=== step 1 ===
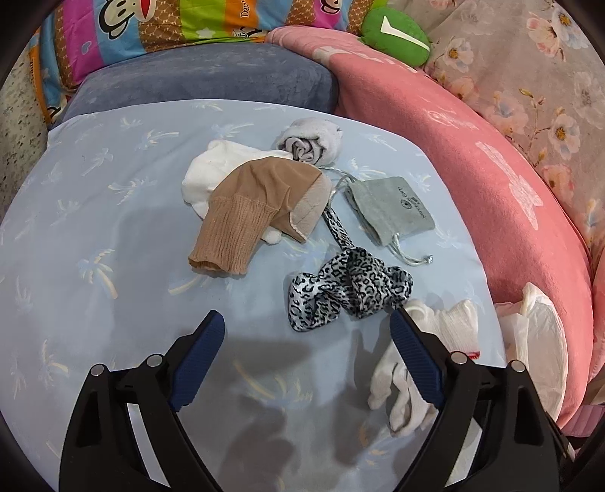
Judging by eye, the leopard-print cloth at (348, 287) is 15.8 cm from the camera.
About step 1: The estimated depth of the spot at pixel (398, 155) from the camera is 30.0 cm.
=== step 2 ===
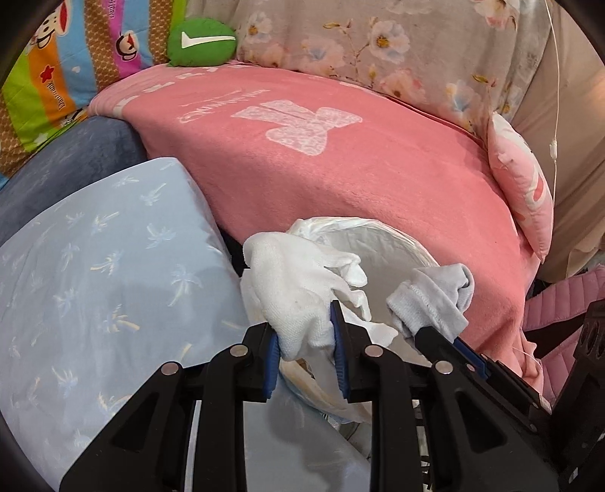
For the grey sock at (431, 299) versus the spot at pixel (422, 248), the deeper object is the spot at pixel (422, 248).
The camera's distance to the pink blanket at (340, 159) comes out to 36.3 cm.
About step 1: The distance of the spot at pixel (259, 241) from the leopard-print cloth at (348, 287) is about 7.3 cm.
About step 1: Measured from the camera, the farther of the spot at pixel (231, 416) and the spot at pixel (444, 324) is the spot at pixel (444, 324).
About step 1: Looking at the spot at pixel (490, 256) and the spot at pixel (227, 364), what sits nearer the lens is the spot at pixel (227, 364).
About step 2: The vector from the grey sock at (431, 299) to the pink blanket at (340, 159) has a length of 29.1 cm.
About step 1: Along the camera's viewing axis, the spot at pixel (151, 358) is 6.5 cm out.
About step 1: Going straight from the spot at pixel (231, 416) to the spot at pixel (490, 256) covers 44.3 cm.
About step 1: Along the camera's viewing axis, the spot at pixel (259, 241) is 17.2 cm out.
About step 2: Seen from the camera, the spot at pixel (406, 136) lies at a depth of 49.5 cm.
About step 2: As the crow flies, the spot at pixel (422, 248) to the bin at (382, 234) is 6.2 cm.
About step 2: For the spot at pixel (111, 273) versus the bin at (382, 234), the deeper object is the bin at (382, 234).
